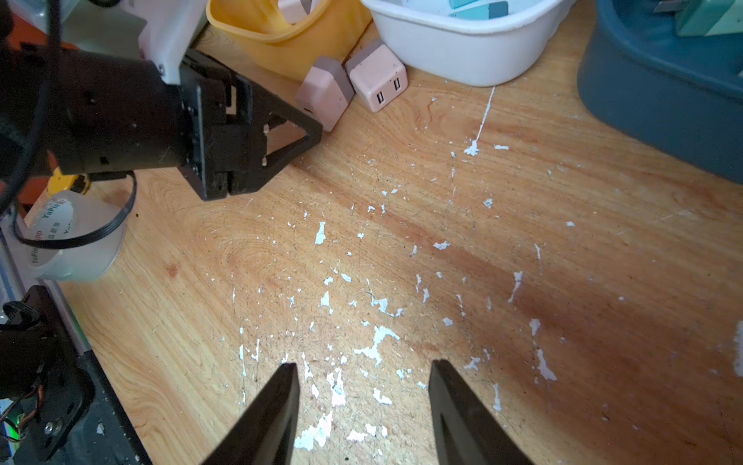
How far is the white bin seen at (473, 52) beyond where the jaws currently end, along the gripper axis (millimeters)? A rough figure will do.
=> 150 mm
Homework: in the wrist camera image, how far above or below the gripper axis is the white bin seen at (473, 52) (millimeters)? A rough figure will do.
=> 108 mm up
